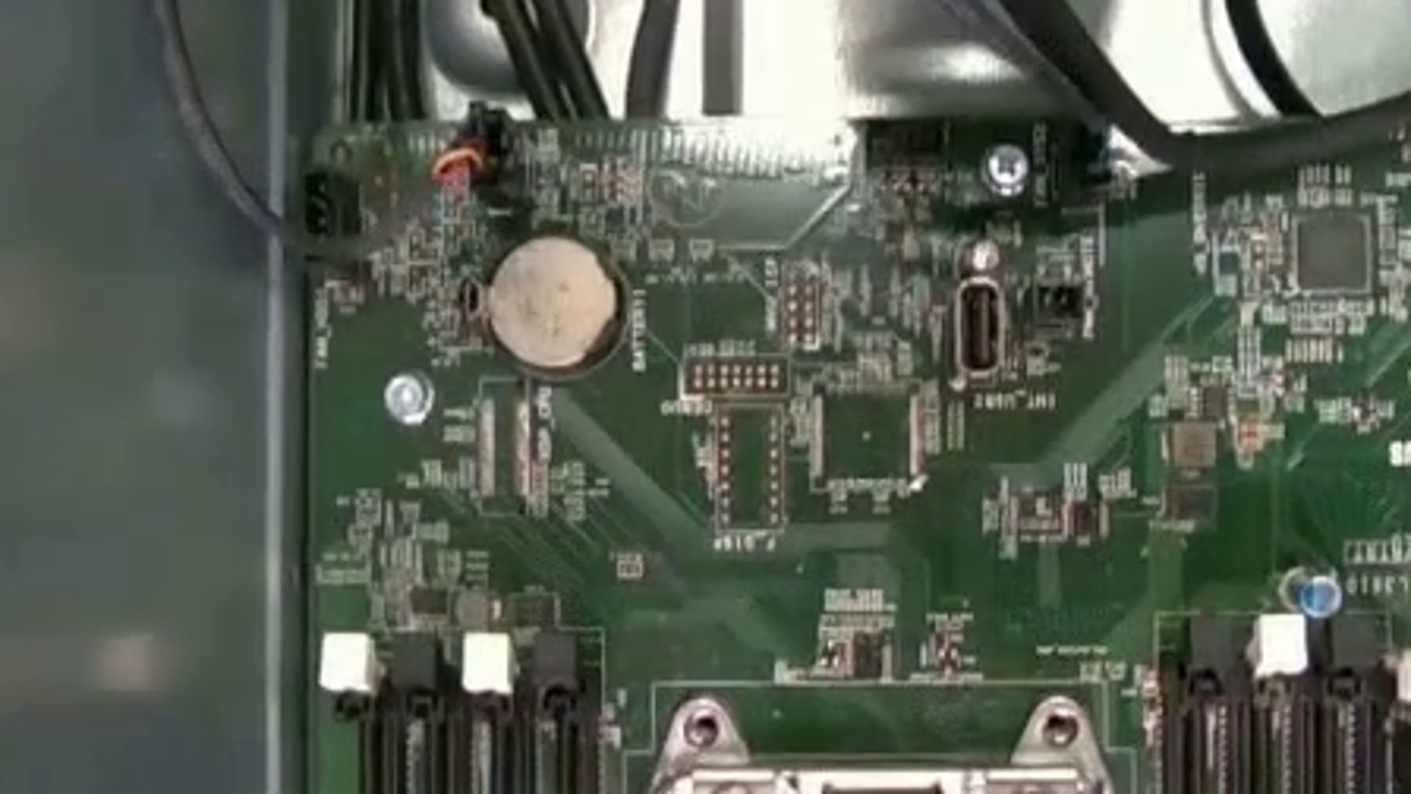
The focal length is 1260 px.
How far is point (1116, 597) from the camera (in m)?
0.20
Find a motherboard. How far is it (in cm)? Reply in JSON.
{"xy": [1280, 600], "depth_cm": 19.6}
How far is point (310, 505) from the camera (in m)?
0.20
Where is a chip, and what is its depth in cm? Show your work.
Pixel: (1333, 237)
Opposite edges: (1333, 212), (1333, 291)
Apparent size = 291 - 212 = 79 px
Real size ≈ 1.3 cm
Depth = focal length · real size / apparent size = 1260 · 1.3 / 79 = 20.7 cm
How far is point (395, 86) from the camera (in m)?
0.21
